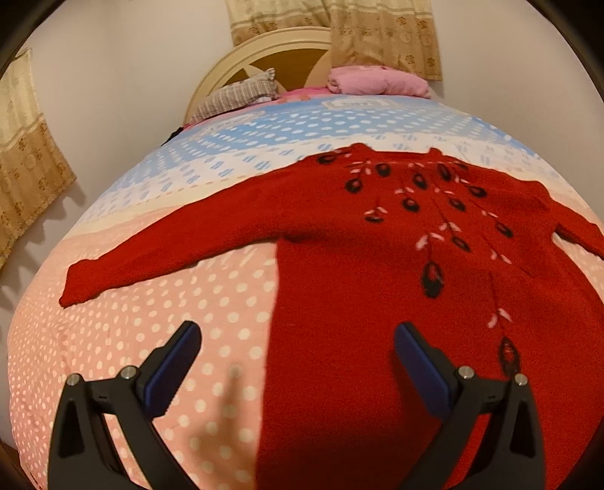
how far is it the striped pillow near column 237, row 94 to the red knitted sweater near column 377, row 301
approx 152.7 cm

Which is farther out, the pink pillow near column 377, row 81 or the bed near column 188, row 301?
The pink pillow, I'd say.

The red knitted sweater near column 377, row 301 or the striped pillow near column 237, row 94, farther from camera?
The striped pillow is farther.

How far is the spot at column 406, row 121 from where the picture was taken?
49.5 cm.

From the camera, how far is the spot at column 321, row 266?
18.1 cm.

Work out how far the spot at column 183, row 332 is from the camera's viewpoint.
About 9.4 cm.

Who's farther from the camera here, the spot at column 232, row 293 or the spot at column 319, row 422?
The farther one is the spot at column 232, row 293.

